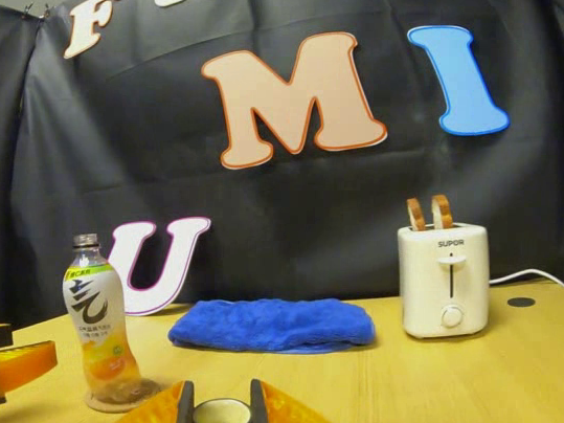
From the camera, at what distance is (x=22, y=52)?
95.5cm

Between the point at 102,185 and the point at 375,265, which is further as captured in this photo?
the point at 102,185

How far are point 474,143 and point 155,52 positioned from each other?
870 millimetres

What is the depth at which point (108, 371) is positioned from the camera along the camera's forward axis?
28.4cm

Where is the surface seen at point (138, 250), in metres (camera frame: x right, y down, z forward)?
(-0.368, 0.112, 0.805)

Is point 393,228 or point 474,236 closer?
point 474,236

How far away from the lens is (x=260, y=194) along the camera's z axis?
2.496 ft

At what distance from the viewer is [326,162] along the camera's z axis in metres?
0.715

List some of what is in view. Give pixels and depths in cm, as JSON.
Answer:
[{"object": "lid", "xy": [221, 417], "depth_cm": 11.0}]

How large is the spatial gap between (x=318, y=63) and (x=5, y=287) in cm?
119.1

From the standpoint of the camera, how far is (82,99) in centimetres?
90.7

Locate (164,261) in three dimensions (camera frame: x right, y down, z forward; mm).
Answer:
(-301, 145, 821)

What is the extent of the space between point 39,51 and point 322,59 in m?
1.199

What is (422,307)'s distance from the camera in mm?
422

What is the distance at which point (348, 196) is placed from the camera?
706 millimetres

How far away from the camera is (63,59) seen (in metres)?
0.955

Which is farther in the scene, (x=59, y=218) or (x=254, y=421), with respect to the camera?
(x=59, y=218)

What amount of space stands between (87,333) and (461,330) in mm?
467
